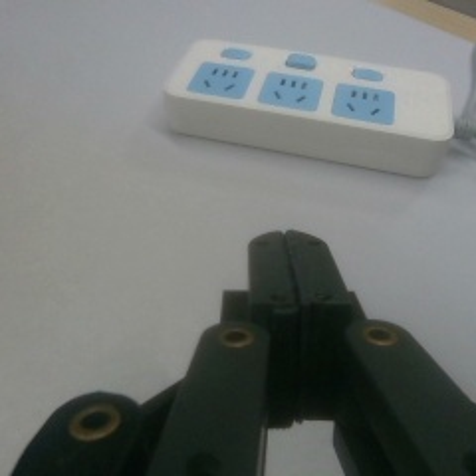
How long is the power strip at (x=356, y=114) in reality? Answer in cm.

16.1 centimetres

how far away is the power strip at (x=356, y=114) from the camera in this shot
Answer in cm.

23.7 centimetres

